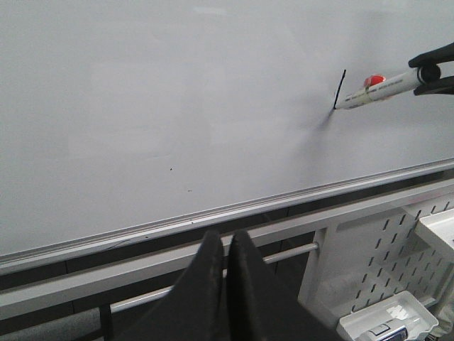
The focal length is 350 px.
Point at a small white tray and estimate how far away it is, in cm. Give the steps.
Location: (402, 305)
Opposite edges: (345, 316), (432, 315)
Span in the image = sqrt((432 - 345)^2 + (316 - 315)^2) = 87 px
True span: about 18.5 cm
Distance = focal length * true span / span in the image = 350 * 18.5 / 87 = 74.4 cm
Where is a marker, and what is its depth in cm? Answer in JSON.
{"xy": [408, 81], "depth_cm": 27.6}
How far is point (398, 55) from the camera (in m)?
0.396
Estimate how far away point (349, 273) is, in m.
0.608
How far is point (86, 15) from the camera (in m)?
0.244
